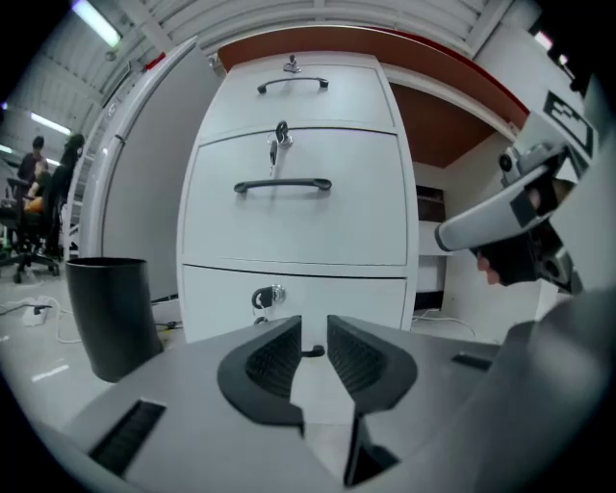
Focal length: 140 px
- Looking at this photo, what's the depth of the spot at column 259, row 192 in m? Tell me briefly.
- Around 0.162 m.
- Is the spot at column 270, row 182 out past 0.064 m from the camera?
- Yes
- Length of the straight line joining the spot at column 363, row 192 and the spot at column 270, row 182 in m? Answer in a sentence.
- It comes to 0.104 m.
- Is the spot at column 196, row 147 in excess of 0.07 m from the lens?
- Yes
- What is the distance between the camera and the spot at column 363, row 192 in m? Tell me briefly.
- 0.152 m.
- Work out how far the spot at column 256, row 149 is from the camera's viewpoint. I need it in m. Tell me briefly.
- About 0.163 m from the camera.
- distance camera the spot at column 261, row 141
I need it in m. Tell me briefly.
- Looks like 0.163 m.
